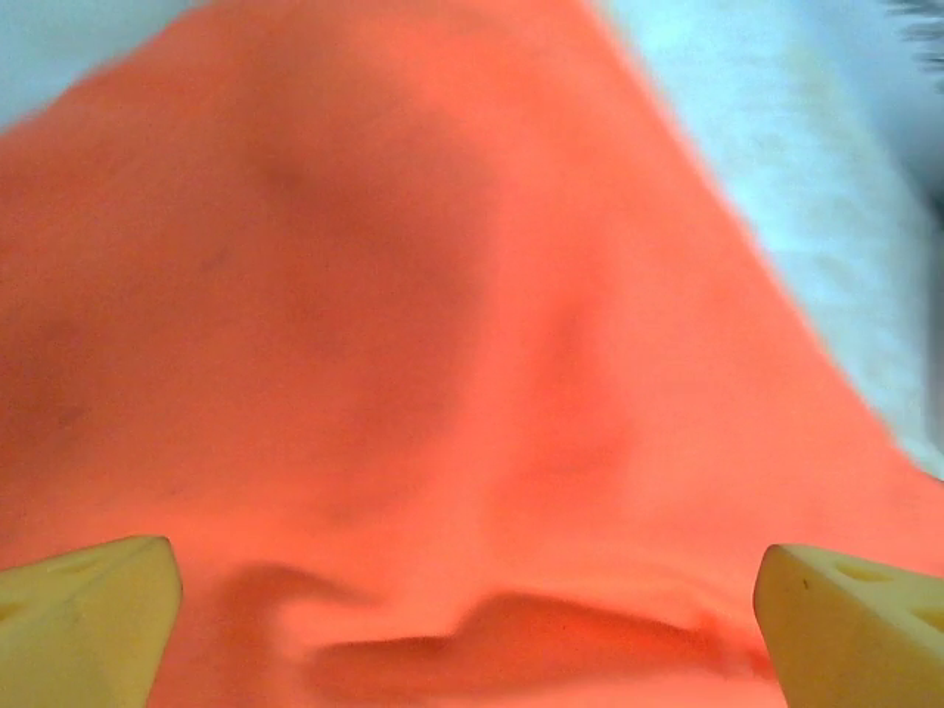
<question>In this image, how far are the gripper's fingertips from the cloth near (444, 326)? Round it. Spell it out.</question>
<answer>Ten centimetres</answer>
